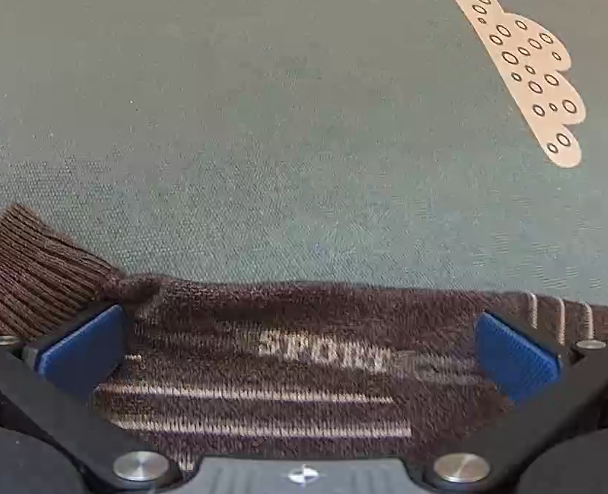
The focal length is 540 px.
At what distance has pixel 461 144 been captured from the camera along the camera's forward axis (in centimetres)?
22.5

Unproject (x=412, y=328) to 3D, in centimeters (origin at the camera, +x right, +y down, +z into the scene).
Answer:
(3.3, 2.5, 16.4)

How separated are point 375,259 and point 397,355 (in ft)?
0.129

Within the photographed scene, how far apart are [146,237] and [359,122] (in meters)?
0.101

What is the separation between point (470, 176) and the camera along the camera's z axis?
216 mm

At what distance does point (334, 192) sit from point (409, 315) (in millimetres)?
57

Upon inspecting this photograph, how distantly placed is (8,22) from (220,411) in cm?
20.6

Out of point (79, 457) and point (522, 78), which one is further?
point (522, 78)

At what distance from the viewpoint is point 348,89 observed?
23.1 centimetres

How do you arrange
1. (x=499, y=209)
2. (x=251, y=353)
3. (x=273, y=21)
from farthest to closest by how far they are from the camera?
1. (x=273, y=21)
2. (x=499, y=209)
3. (x=251, y=353)

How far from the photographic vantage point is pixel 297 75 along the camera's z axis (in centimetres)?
23.0

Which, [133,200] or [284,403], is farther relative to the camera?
[133,200]

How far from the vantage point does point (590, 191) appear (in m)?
0.227

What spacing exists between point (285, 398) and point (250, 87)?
13.2 centimetres

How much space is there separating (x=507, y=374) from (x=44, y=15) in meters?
0.246

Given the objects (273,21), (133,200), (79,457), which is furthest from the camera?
(273,21)

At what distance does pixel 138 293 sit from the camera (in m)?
0.140

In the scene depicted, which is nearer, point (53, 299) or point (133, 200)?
point (53, 299)

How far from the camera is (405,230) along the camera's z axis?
196 mm

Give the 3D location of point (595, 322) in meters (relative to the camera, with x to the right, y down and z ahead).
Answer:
(0.105, 0.030, 0.177)

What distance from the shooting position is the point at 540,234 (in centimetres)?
20.7

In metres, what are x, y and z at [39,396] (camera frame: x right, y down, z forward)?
(-0.038, 0.023, 0.071)

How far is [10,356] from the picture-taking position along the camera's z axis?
0.262ft
